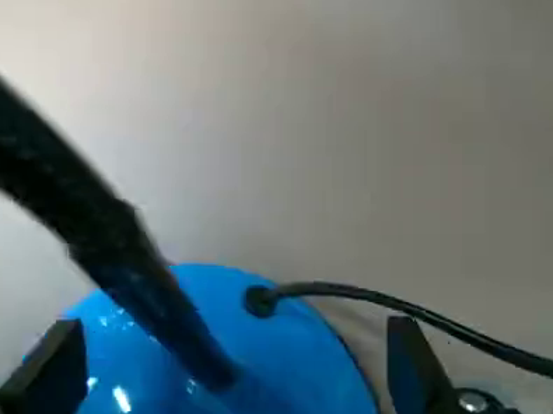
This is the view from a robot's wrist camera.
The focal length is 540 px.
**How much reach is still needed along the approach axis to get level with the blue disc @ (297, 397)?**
0.2 in in the pointing direction.

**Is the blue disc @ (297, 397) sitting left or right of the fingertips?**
The answer is right.

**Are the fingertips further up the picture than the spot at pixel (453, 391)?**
Yes.

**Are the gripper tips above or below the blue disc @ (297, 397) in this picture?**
The gripper tips appear above the blue disc @ (297, 397) in the picture.

